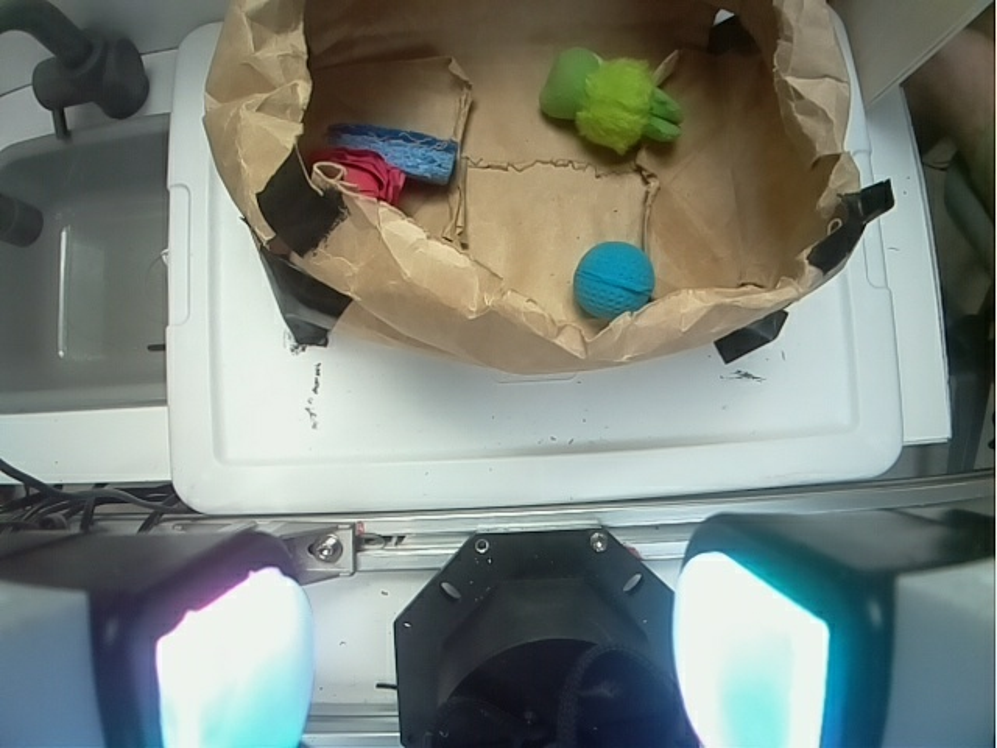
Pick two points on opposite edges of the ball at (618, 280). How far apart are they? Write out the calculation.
Actual span ≈ 3.9 cm
Endpoints: (574, 280), (653, 280)
Apparent span = 653 − 574 = 79 px
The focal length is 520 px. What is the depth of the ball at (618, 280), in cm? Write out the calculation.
Depth = focal length × actual span / apparent span = 520 × 3.9 / 79 = 25.7 cm
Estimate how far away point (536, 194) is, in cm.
29.0
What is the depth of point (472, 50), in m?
0.291
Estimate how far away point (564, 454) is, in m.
0.281
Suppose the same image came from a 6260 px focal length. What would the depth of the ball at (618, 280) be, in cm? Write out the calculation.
Depth = focal length × actual span / apparent span = 6260 × 3.9 / 79 = 309.0 cm
